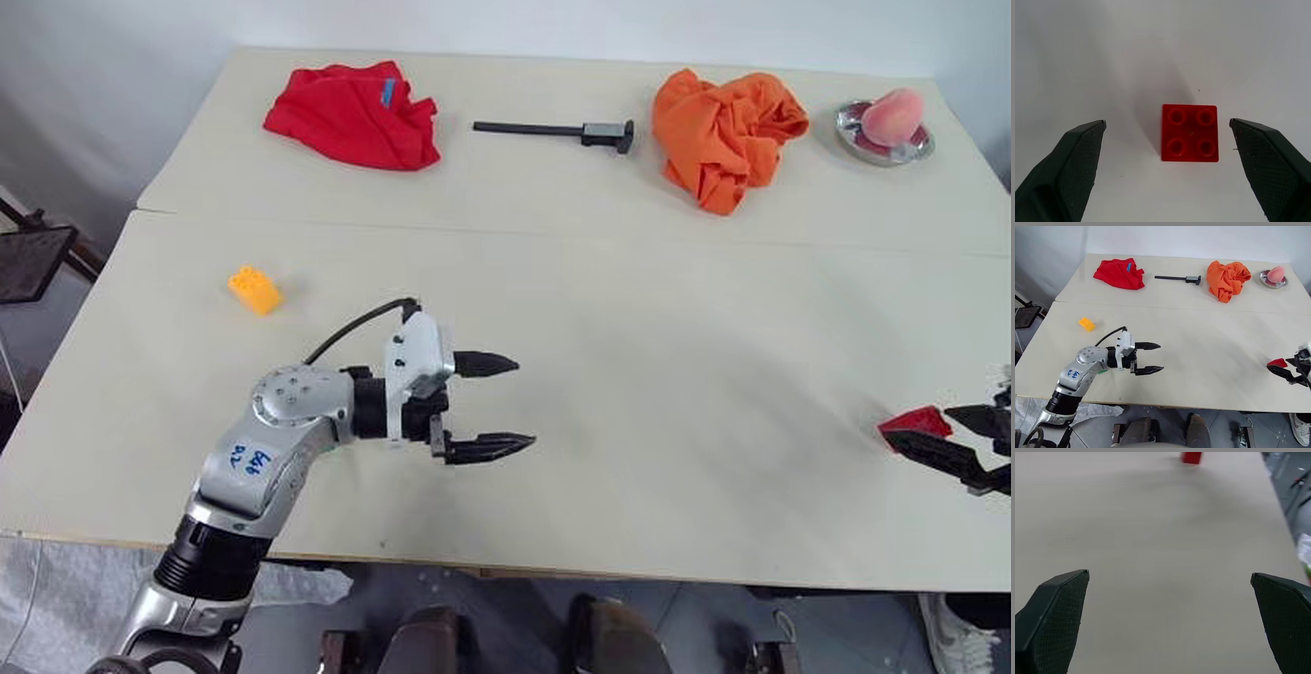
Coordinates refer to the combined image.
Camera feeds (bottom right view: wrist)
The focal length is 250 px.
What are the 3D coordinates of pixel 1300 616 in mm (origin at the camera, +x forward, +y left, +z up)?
(72, -40, -16)

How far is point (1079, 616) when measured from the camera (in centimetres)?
8.9

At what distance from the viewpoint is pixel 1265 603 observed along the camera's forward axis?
0.306ft

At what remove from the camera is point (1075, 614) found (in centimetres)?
8.3

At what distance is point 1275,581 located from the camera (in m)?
0.089

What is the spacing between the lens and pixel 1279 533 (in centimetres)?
30.1

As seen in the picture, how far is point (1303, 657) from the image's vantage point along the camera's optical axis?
7.0 centimetres

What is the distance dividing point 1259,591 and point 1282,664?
2.9 centimetres

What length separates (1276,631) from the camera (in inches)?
3.31

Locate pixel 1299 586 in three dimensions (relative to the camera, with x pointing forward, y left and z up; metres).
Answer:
(0.079, -0.044, -0.008)

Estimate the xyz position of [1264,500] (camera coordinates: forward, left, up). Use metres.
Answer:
(0.367, -0.150, 0.093)

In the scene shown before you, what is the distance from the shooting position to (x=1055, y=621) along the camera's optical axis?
6.7 centimetres

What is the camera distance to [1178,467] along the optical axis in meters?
0.421

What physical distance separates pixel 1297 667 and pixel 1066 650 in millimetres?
69
